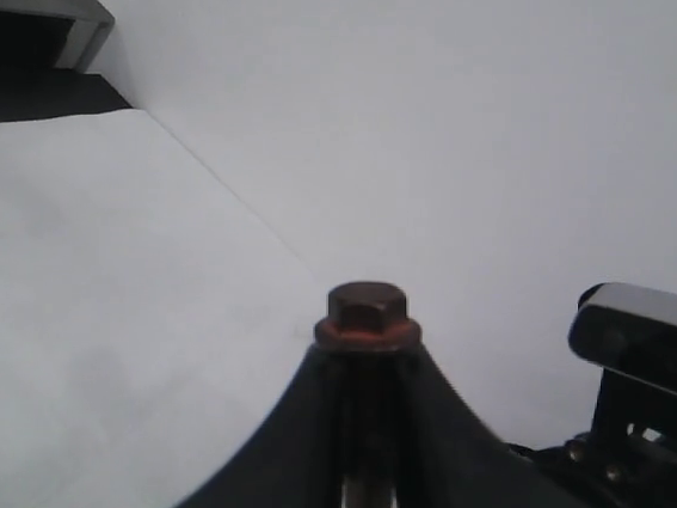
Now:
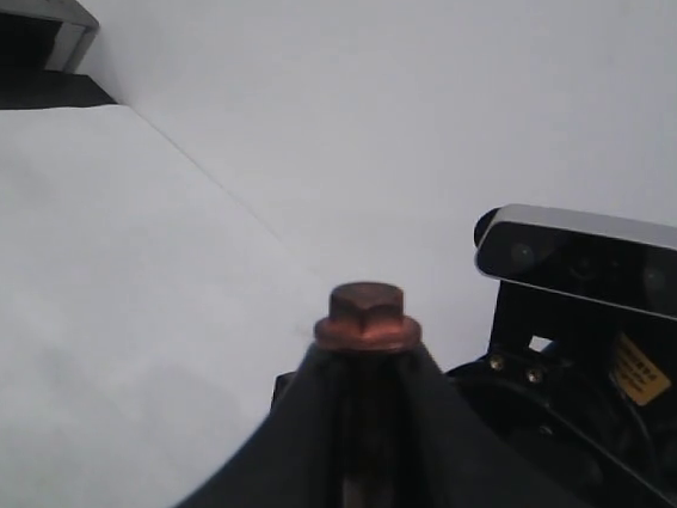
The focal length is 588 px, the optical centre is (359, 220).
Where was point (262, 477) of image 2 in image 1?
on the gripper
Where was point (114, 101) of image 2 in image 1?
[127, 103]
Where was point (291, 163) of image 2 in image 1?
[317, 184]
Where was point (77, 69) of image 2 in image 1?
[88, 68]
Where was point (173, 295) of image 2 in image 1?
[187, 334]
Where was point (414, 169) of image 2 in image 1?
[451, 200]
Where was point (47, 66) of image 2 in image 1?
[57, 64]
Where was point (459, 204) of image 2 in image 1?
[496, 242]
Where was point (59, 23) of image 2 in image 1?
[71, 20]
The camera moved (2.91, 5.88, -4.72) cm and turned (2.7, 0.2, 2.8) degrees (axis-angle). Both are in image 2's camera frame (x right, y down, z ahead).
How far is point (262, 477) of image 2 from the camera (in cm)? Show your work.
In image 1: it moves with the camera, so can't triangulate
Depth by eye ~ 7.2 cm
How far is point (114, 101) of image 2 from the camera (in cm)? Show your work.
In image 1: (127, 103)
Lens distortion: small
With the camera's turn undone = (127, 103) rotated by (-2.7, -0.2, -2.8) degrees = (122, 143)
Parallax in y = 143 - 101 = 42 px
Pixels from centre = 143 - 220 = -77 px
Depth = (focal length * move down - pixels from centre * move ahead) / parallax = (588 * 5.88 - (-77) * (-4.72)) / 42 = (3457.44 - 363.44) / 42 = 3094 / 42 = 73.7 cm
